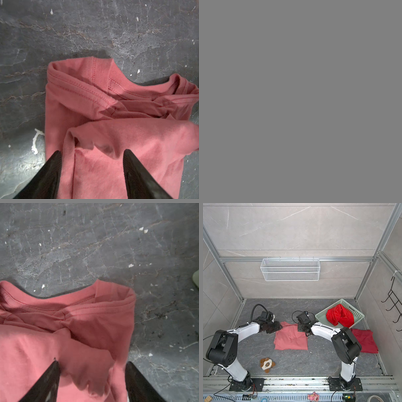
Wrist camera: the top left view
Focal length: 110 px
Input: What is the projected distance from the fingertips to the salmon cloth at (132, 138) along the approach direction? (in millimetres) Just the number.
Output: 19
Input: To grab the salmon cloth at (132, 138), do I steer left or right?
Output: right
